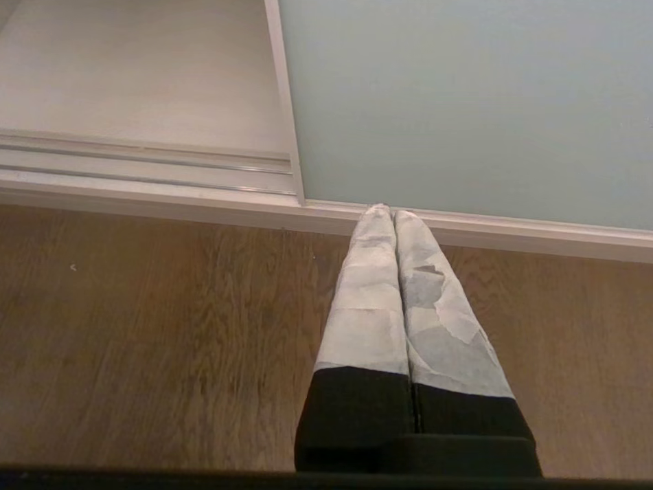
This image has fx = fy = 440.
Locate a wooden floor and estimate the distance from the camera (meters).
<114, 327>, 0.750 m
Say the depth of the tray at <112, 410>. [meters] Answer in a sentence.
I can't spot any tray.
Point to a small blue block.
I don't see any small blue block in this image.
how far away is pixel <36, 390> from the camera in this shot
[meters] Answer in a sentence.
Pixel <36, 390> sits 0.709 m from the camera.
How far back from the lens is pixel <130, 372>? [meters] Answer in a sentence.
In camera coordinates, pixel <130, 372> has a depth of 0.718 m.
